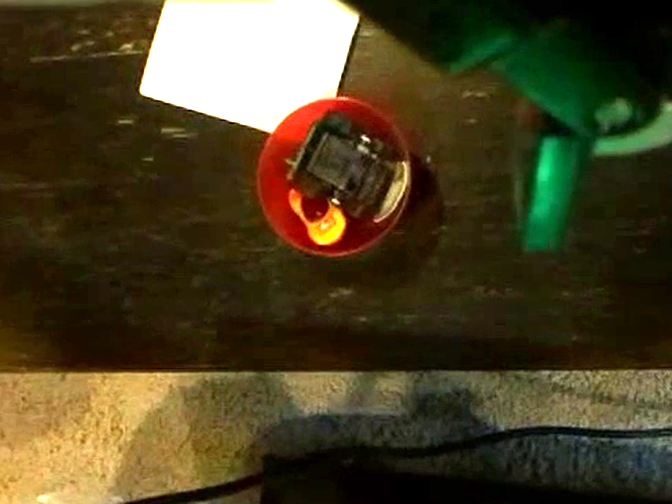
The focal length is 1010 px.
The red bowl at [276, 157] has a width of 0.12 m.
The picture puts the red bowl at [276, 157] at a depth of 0.79 m.
